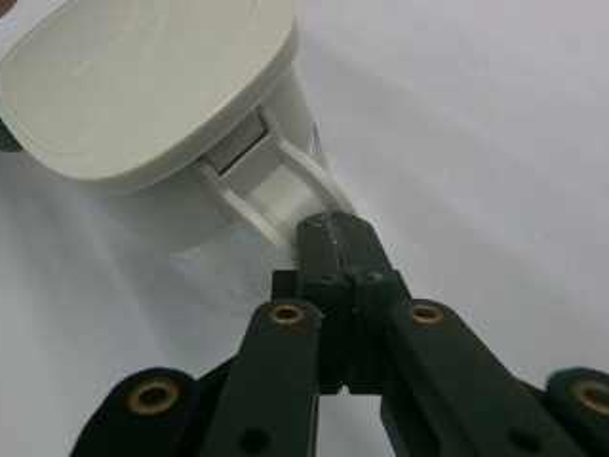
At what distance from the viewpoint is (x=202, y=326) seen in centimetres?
18.8

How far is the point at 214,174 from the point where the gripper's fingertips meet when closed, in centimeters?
3.9

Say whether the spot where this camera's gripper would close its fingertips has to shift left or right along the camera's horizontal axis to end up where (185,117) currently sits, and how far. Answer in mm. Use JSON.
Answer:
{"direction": "left", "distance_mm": 36}

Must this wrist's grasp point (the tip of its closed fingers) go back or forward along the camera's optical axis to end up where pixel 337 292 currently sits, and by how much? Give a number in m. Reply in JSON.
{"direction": "back", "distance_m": 0.033}

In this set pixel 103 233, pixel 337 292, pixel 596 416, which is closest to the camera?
pixel 596 416

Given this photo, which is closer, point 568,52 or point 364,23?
point 568,52

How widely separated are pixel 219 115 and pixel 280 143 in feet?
0.057

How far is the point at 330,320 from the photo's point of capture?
8.0 centimetres

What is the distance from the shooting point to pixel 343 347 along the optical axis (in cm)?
8.0

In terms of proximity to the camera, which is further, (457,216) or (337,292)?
(457,216)

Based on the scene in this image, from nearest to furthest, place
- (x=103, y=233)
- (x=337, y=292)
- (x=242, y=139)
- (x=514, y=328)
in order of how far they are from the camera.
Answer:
(x=337, y=292) → (x=242, y=139) → (x=514, y=328) → (x=103, y=233)

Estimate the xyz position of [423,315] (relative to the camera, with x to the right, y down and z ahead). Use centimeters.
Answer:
(2.1, 1.6, 7.5)

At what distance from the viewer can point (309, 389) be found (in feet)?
0.180

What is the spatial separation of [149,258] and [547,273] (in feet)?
0.603

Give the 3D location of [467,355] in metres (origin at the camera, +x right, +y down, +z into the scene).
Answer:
(0.024, 0.019, 0.062)

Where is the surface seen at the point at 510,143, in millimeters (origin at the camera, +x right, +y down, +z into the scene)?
(97, -40, 195)

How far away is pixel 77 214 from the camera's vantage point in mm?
246

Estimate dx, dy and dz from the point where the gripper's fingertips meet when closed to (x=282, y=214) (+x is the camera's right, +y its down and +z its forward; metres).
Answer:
(-0.013, -0.010, 0.001)

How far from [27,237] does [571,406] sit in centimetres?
28.1

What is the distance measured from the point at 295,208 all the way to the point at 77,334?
0.504ft

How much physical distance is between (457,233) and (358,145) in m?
0.070

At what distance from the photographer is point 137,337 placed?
0.634 feet

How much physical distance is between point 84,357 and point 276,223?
0.472ft

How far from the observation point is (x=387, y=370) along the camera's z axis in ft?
0.251

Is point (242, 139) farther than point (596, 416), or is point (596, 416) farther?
point (242, 139)

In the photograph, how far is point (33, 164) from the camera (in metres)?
0.282

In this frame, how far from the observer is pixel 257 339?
6.5cm
